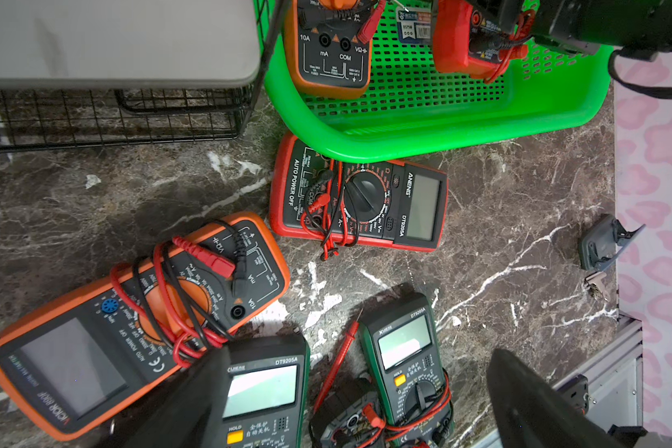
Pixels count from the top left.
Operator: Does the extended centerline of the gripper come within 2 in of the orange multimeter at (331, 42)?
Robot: no
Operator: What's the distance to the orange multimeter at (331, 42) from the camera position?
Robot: 9.1 in
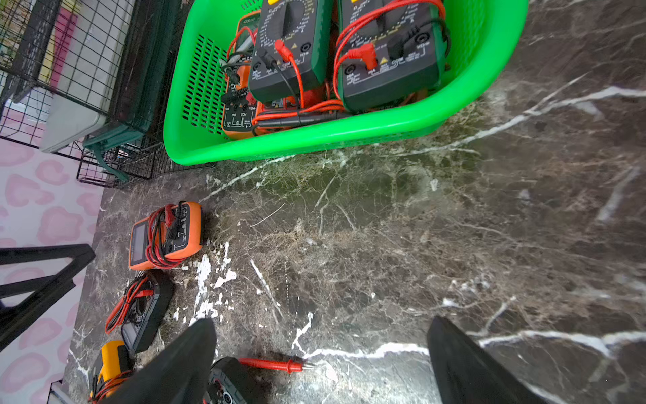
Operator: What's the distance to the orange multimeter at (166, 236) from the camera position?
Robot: 13.3 in
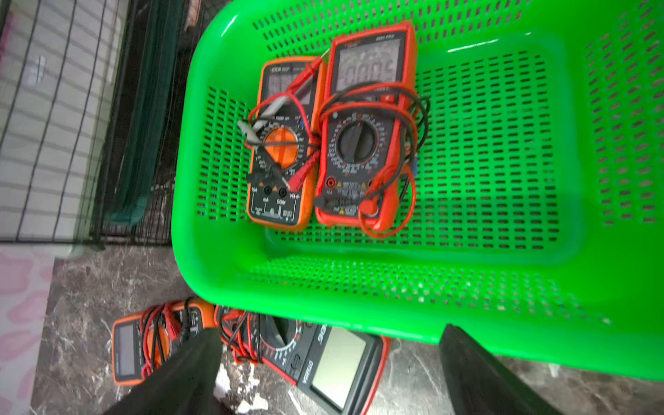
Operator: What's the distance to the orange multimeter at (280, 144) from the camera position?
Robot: 9.3 in
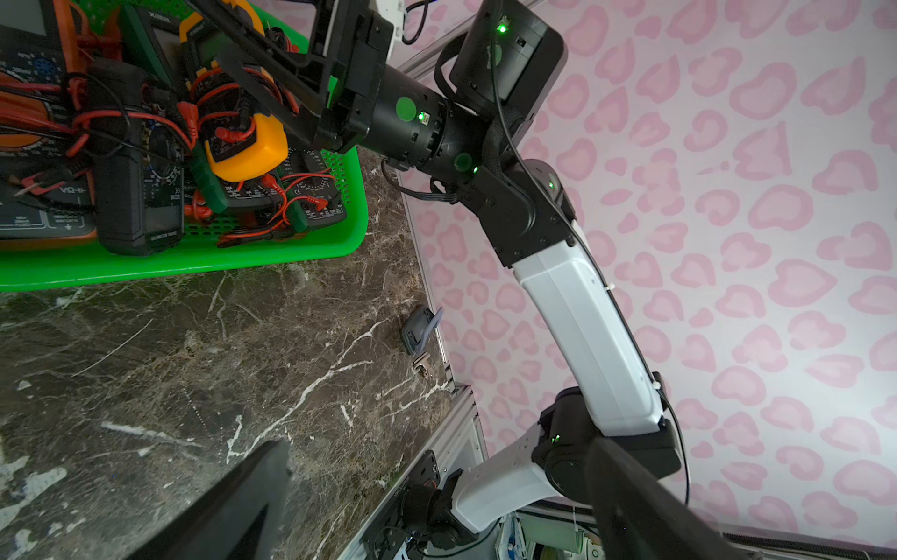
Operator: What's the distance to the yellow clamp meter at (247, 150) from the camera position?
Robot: 10.3 in
